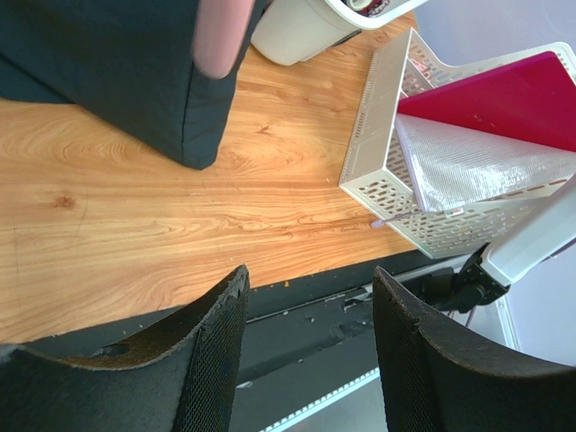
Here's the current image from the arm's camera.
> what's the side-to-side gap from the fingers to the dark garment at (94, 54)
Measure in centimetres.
Left: 17.6 centimetres.
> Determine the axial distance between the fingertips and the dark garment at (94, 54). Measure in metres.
Around 0.222 metres.
